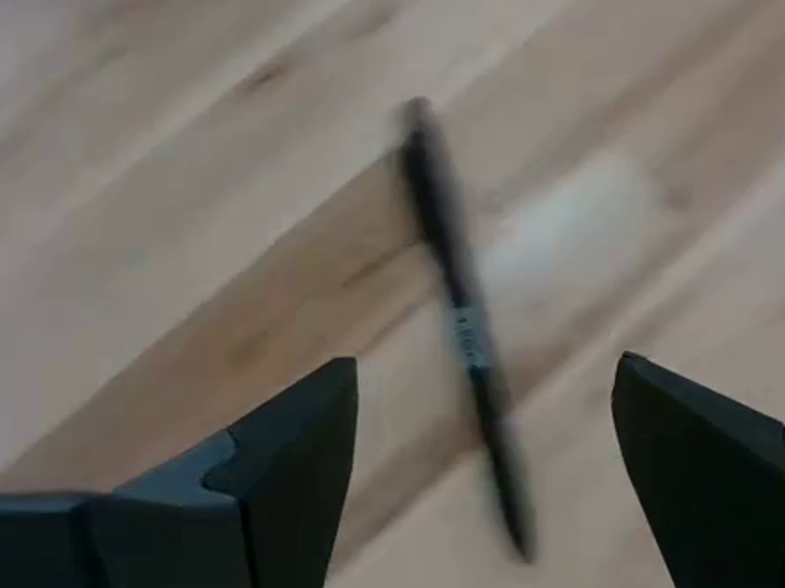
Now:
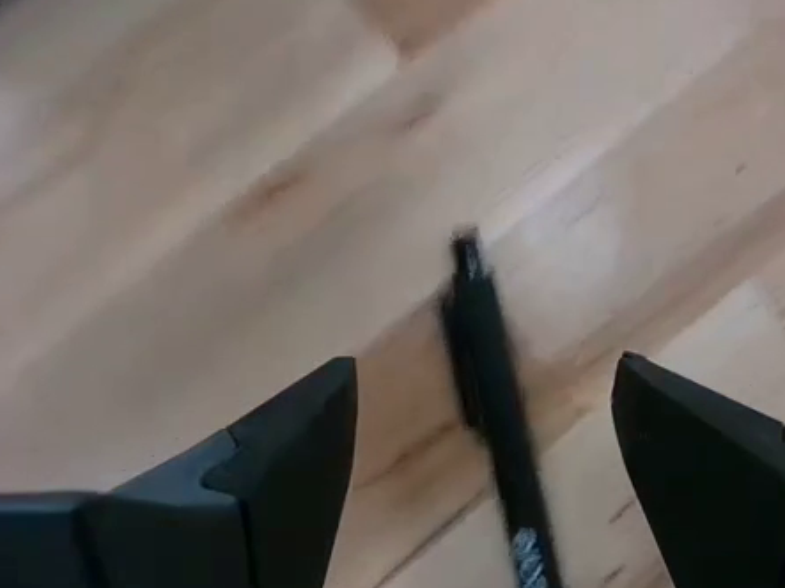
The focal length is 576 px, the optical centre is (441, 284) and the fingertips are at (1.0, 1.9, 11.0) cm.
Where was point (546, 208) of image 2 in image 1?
[476, 85]
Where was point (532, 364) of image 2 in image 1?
[471, 195]
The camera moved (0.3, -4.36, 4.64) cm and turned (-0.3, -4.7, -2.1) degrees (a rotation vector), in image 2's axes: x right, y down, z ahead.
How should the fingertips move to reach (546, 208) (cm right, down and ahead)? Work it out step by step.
In image 1: (476, 85)
Lens distortion: small
With the camera's turn undone = (476, 85) rotated by (0.3, 4.7, 2.1) degrees = (531, 82)
Disparity in y = 82 − 208 = -126 px
Pixels from centre = 82 − 284 = -202 px
Depth = (focal length × move down − pixels from centre × move ahead) ÷ disparity = (576 × (-4.36) − (-202) × 4.64) ÷ (-126) = (-2511.36 − (-937.28)) ÷ (-126) = -1574.08 ÷ (-126) = 12.5 cm
Right of the camera = (x − centre x) × depth ÷ focal length = (546 − 441) × 12.5 ÷ 576 = 2.3 cm
Down from the camera = (y − centre y) × depth ÷ focal length = (208 − 284) × 12.5 ÷ 576 = -1.6 cm
Offset = (right, down, depth) − fingertips = (2.3, -1.6, 12.5) − (1.0, 1.9, 11.0) = (1.3, -3.5, 1.5) cm
Between the fingers? no
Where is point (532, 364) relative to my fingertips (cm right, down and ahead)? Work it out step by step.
In image 1: (471, 195)
Lens distortion: small
With the camera's turn undone = (471, 195) rotated by (0.3, 4.7, 2.1) degrees = (522, 193)
Disparity in y = 193 − 364 = -171 px
Pixels from centre = 193 − 284 = -91 px
Depth = (focal length × move down − pixels from centre × move ahead) ÷ disparity = (576 × (-4.36) − (-91) × 4.64) ÷ (-171) = (-2511.36 − (-422.24)) ÷ (-171) = -2089.12 ÷ (-171) = 12.2 cm
Right of the camera = (x − centre x) × depth ÷ focal length = (532 − 441) × 12.2 ÷ 576 = 1.9 cm
Down from the camera = (y − centre y) × depth ÷ focal length = (364 − 284) × 12.2 ÷ 576 = 1.7 cm
Offset = (right, down, depth) − fingertips = (1.9, 1.7, 12.2) − (1.0, 1.9, 11.0) = (0.9, -0.2, 1.2) cm
Between the fingers? maybe
